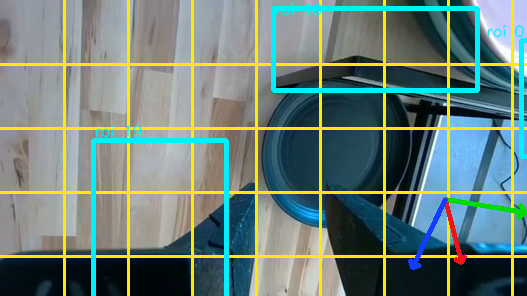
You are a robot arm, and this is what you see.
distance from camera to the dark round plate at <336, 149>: 34.8 cm
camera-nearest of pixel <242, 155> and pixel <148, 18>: Pixel <148, 18>
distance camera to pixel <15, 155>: 26.8 cm
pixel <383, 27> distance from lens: 33.1 cm
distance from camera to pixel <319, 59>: 32.0 cm
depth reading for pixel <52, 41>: 25.5 cm
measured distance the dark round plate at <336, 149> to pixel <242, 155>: 12.2 cm
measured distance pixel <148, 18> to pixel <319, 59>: 19.1 cm
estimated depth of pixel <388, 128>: 34.6 cm
